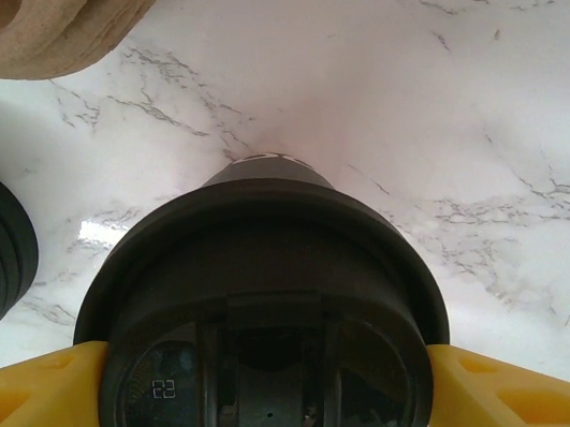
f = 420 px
Along the camera's viewing axis, the spot at (545,145) is 8.1 inches out.
From the look of it, the spot at (265,17) is 7.0 inches from the camera.
Looking at the spot at (53,43) and the spot at (5,145), the camera sits closer to the spot at (53,43).
The spot at (485,214) sits 8.5 inches from the camera.
distance from the spot at (53,43) to the spot at (195,130) is roughly 3.2 inches
A straight line from the spot at (485,214) to the spot at (545,145) would be 1.6 inches long.
The spot at (234,115) lies at roughly 7.5 inches from the camera.
In this image, the depth of the spot at (195,130) is roughly 7.6 inches.
